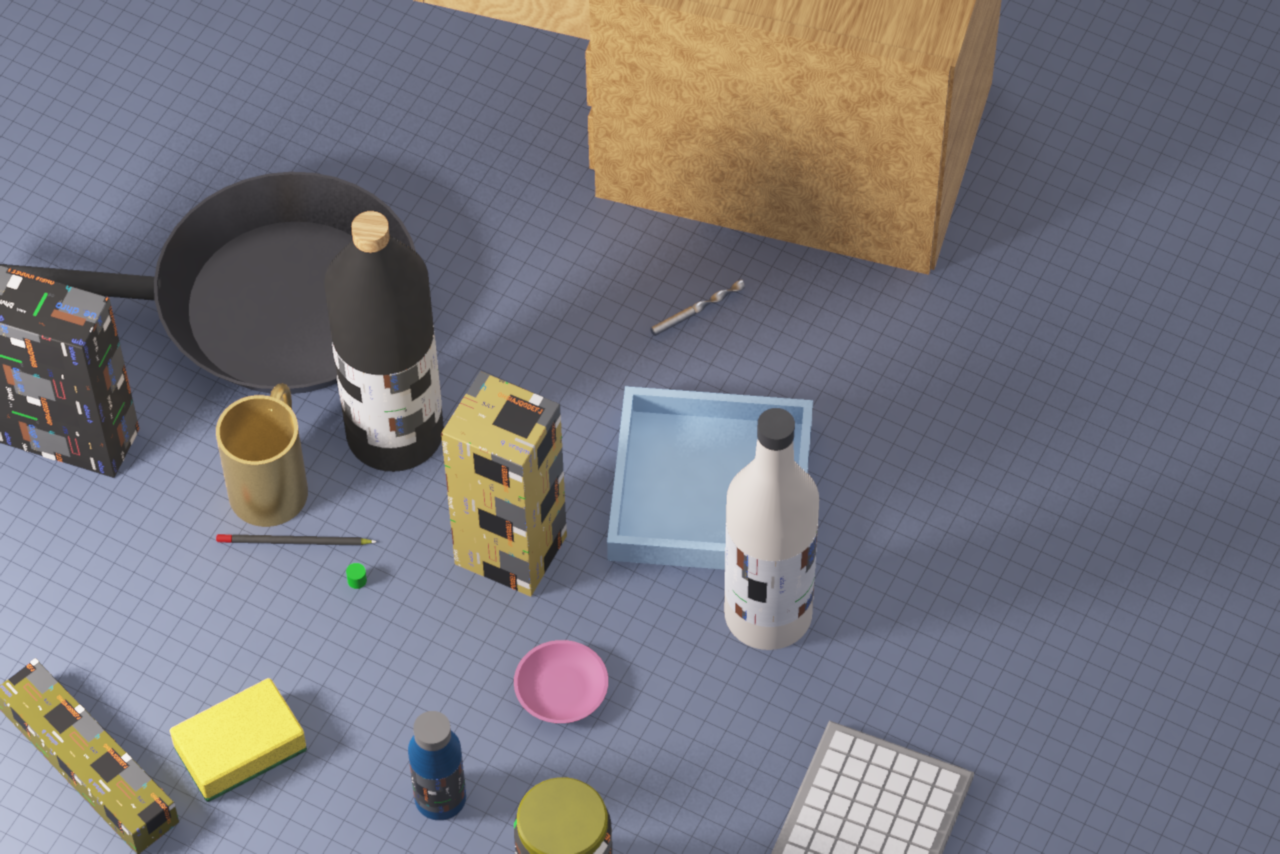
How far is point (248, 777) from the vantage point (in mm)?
3078

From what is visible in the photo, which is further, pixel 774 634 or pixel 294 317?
pixel 294 317

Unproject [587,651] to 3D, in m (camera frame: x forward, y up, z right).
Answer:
(3.130, -0.192, -0.045)

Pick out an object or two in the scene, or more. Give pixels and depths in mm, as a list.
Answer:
- tray [686, 471]: 3241 mm
- bottle [771, 541]: 2993 mm

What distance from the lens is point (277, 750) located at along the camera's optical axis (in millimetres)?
3067

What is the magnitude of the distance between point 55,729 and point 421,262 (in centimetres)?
49.7

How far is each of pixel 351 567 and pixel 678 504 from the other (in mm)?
293

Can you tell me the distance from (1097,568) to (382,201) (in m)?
0.734

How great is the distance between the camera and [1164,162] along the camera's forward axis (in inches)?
134.77

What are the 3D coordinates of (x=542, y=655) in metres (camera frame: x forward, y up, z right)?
(3.134, -0.196, -0.084)

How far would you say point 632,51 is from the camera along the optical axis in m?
3.208

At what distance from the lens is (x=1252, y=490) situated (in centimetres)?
322.8

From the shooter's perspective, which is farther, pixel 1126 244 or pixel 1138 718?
pixel 1126 244

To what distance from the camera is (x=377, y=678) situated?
10.283 ft

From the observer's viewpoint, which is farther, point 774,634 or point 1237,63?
point 1237,63

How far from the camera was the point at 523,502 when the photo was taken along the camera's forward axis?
304.4 cm

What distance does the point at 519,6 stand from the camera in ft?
10.622

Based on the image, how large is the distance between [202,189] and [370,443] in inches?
14.00
